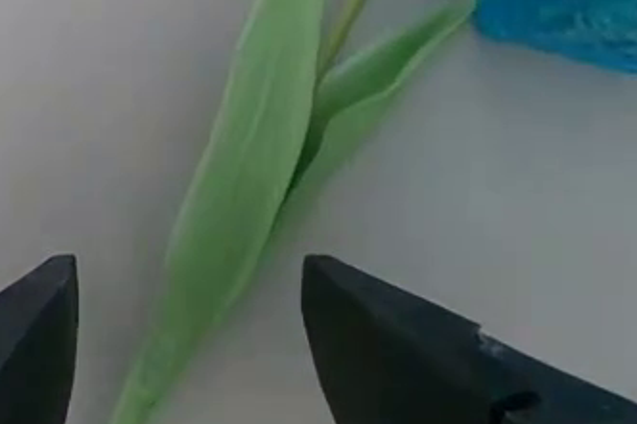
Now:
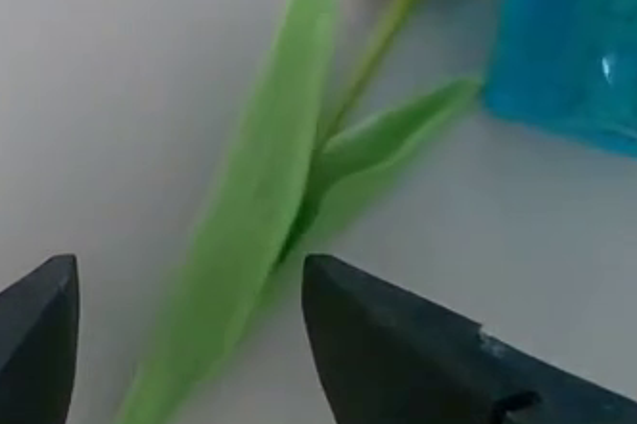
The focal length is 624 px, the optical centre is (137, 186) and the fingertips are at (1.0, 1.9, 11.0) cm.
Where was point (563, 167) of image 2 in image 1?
[560, 89]
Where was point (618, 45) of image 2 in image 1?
out of view
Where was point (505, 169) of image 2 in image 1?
[503, 94]
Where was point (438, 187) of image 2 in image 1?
[437, 115]
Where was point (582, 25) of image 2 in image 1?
out of view
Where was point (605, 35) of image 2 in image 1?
out of view
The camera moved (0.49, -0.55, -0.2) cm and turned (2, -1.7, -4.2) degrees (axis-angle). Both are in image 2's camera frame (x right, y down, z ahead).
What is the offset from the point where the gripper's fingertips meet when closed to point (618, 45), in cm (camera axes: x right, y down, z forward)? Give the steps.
In image 1: out of view, so can't triangulate
Depth by eye ≈ 9.2 cm
Right of the camera = (x − centre x) × depth / focal length = (618 − 137) × 9.2 / 624 = 7.1 cm
Down from the camera = (y − centre y) × depth / focal length = (45 − 186) × 9.2 / 624 = -2.1 cm
From the fingertips = (right, down, depth) − fingertips = (7.1, -2.1, 9.2) − (1.0, 1.9, 11.0) = (6.1, -4.0, -1.8) cm
Between the fingers? no
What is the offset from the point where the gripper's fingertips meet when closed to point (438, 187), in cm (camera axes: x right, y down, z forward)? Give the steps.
In image 1: (437, 115)
Lens distortion: small
With the camera's turn undone = (437, 115) rotated by (-2, 1.7, 4.2) degrees = (463, 159)
Disparity in y = 159 − 187 = -28 px
Pixels from centre = 159 − 186 = -27 px
Depth = (focal length × move down − pixels from centre × move ahead) / disparity = (624 × (-0.55) − (-27) × (-0.2)) / (-28) = (-343.2 − 5.4) / (-28) = -348.6 / (-28) = 12.5 cm
Right of the camera = (x − centre x) × depth / focal length = (438 − 137) × 12.5 / 624 = 6.0 cm
Down from the camera = (y − centre y) × depth / focal length = (187 − 186) × 12.5 / 624 = 0.0 cm
From the fingertips = (right, down, depth) − fingertips = (6.0, 0.0, 12.5) − (1.0, 1.9, 11.0) = (5.0, -1.9, 1.5) cm
Between the fingers? no
